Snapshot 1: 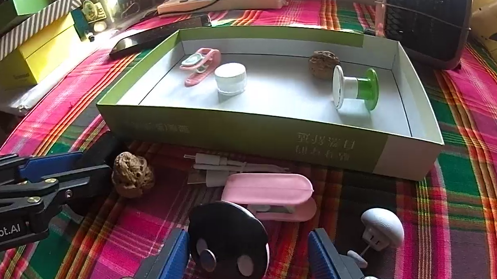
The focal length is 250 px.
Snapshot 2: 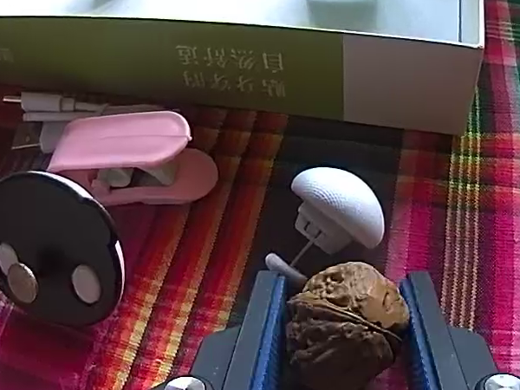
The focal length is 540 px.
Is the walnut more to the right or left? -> right
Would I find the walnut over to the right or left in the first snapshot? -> left
